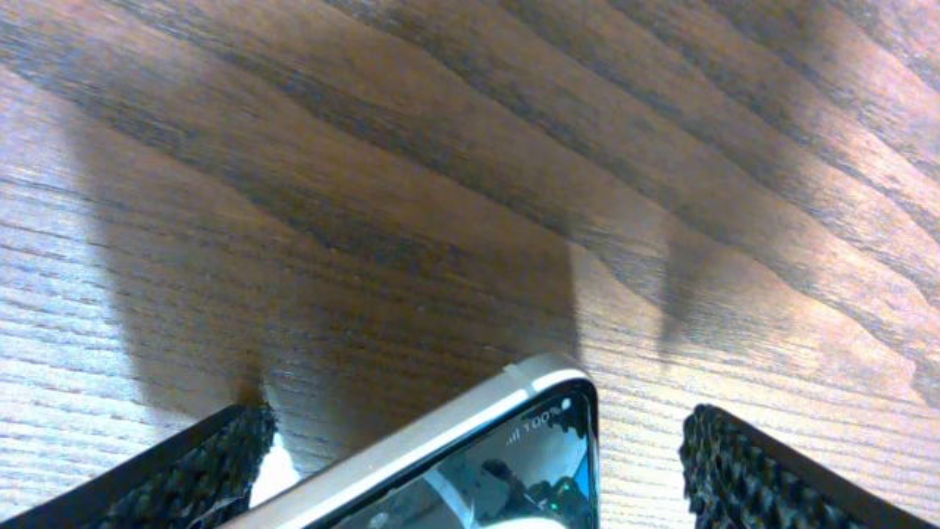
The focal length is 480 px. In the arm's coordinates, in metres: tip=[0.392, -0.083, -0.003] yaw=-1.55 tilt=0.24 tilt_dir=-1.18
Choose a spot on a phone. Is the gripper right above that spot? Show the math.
Phone: pixel (488, 468)
Spot straight below the gripper: (459, 402)
Gap right in the image: about -0.003 m
Gap up in the image: about 0.015 m (measured in the arm's xy plane; from this camera angle, the point appears below the landing spot)
Image right, in the arm's axes = (cos(yaw), sin(yaw)) = (cos(-1.55), sin(-1.55)) = (0.021, -1.000)
Image up, in the arm's axes = (-sin(yaw), cos(yaw)) = (1.000, 0.021)
Move = gap right * image right + gap up * image up = -0.003 * (0.021, -1.000) + 0.015 * (1.000, 0.021) = (0.015, 0.003) m
Target = tip + move = (0.392, -0.083) + (0.015, 0.003) = (0.407, -0.080) m
Length of the move = sqrt(0.015^2 + 0.003^2) = 0.015 m
Lined up (within 0.02 m)? 0.015 < 0.02, so yes
